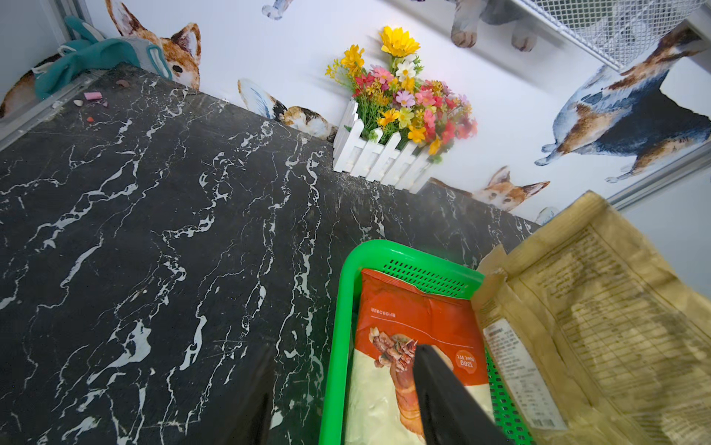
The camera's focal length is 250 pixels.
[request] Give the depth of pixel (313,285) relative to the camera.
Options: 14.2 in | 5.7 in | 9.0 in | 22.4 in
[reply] 14.2 in
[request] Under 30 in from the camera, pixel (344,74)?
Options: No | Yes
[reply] Yes
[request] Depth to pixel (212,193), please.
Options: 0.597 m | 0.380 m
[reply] 0.380 m
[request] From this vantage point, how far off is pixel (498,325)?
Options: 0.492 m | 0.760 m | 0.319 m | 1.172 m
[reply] 0.319 m
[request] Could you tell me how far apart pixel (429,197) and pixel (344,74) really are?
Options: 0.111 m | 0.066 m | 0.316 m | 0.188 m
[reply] 0.316 m
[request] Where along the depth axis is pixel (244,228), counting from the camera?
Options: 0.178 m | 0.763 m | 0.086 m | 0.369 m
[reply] 0.369 m
